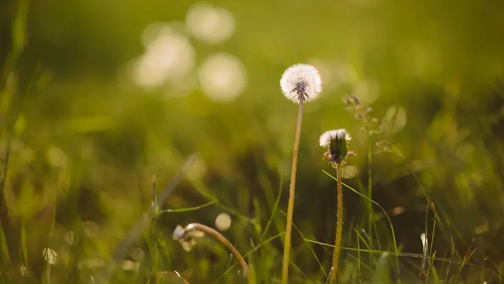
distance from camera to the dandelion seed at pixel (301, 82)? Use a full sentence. The distance from the camera to the dandelion seed at pixel (301, 82) comes out to 0.757 metres.
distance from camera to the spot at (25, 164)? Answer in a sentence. The distance from the camera to the spot at (25, 164) comes out to 1.135 metres.
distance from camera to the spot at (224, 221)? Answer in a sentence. The distance from the camera to the spot at (224, 221) comes out to 0.991 metres.
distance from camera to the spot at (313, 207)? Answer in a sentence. The distance from the camera to the spot at (313, 207) comes out to 1.004 metres.
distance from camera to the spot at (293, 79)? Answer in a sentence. The distance from the camera to the spot at (293, 79) comes out to 0.760 metres.
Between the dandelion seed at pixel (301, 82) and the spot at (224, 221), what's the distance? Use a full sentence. The straight-line distance between the dandelion seed at pixel (301, 82) and the spot at (224, 221) is 0.293 metres.
